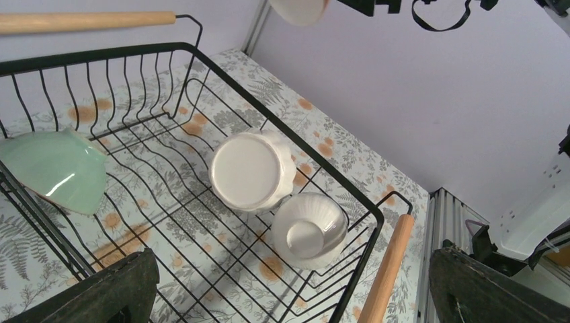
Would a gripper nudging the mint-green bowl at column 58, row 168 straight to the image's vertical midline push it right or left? Right.
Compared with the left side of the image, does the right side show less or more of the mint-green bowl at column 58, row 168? Less.
